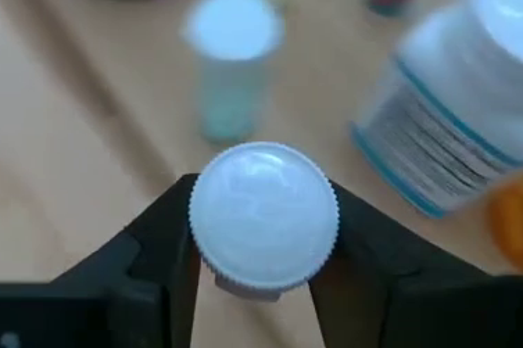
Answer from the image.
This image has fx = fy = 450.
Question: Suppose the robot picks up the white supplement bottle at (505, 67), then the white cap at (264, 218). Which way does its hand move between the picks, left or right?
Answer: Left.

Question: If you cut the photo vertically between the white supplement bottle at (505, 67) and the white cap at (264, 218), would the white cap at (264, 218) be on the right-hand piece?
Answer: No.

